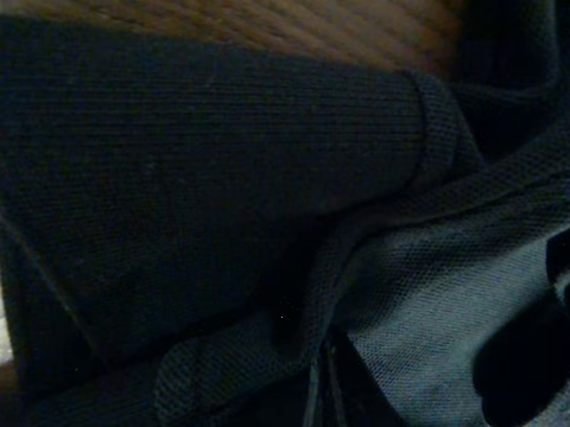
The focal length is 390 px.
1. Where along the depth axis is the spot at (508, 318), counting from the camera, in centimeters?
11.1 cm
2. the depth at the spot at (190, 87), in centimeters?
6.9 cm
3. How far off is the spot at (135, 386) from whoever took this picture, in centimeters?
7.9 cm
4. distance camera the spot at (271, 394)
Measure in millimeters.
64 mm
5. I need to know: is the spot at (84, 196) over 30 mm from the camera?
Yes
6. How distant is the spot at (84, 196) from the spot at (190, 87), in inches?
1.0 in
